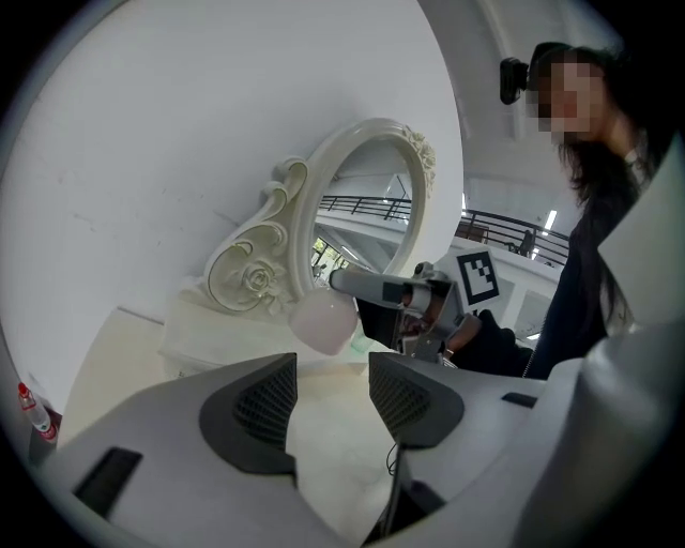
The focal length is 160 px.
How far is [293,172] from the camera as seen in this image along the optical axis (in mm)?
256

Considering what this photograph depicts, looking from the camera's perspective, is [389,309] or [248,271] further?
[248,271]

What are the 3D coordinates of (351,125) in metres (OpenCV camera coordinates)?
(0.024, -0.324, 0.281)

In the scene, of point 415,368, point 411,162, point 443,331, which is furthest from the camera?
point 411,162

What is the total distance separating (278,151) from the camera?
234 millimetres

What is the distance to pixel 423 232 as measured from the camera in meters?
0.631

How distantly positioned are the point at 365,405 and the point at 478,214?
13.020ft

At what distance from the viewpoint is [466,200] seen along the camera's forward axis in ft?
13.093

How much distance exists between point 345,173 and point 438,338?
0.380 m

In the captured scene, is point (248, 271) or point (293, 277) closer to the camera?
point (248, 271)

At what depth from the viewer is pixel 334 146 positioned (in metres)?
0.277

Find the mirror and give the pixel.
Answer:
[311,237]

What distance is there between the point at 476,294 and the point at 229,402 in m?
0.203

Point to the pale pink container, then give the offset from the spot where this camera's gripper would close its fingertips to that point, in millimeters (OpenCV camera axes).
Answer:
(323,322), offset (-26, -1, 53)

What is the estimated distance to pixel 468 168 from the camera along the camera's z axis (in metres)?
3.219

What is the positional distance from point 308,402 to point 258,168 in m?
0.492

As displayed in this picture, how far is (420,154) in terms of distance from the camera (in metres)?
0.441

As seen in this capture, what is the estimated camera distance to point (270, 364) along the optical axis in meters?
0.076

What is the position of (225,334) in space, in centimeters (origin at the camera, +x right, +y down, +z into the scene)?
(-19.4, 10.4, 22.8)
